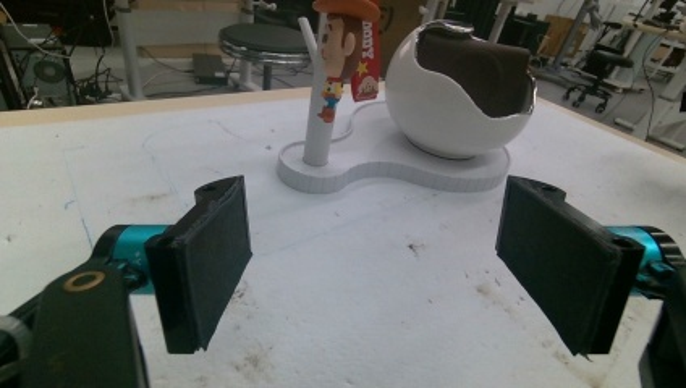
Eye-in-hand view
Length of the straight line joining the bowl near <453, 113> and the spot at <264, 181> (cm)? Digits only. 15.9
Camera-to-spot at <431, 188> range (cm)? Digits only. 30.8
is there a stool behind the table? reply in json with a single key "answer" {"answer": "yes"}
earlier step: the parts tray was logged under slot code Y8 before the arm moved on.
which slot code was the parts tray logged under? it was logged under slot code Y8.
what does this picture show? an open robot gripper over a white table, facing a white stand with a cartoon figurine hanging on a post and a round white container.
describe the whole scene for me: two dark gripper fingers with teal parts reach in over a scuffed white tabletop. ahead of them is a white curvy base with a post holding a cowboy-hatted figurine with a red strap, next to a rounded white container with a wavy rim and something dark brown inside. behind the table there are stools, cables and equipment in what looks like a lab or workshop.
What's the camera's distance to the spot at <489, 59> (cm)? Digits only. 30.6
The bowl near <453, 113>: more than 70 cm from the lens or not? no
